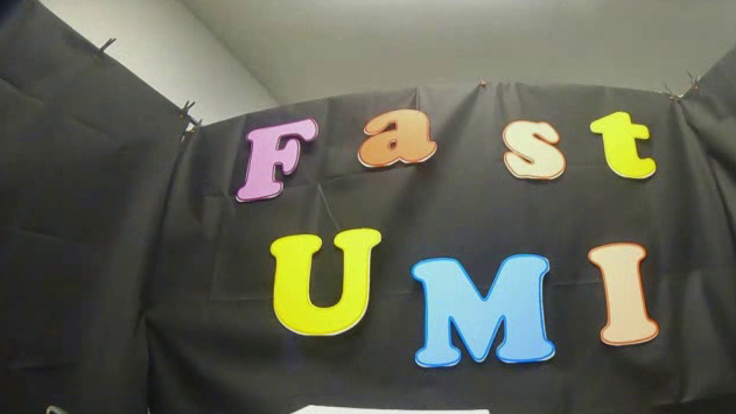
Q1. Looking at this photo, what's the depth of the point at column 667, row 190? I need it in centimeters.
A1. Maybe 83.9 cm.

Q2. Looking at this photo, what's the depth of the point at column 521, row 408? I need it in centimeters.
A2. Maybe 68.9 cm.

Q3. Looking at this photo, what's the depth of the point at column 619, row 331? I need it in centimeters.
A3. Maybe 70.6 cm.

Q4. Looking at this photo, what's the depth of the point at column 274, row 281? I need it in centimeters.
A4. Maybe 101.5 cm.

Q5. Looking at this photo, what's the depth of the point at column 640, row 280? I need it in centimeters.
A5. Maybe 75.1 cm.

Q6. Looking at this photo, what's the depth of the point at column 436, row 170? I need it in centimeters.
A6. Maybe 105.3 cm.

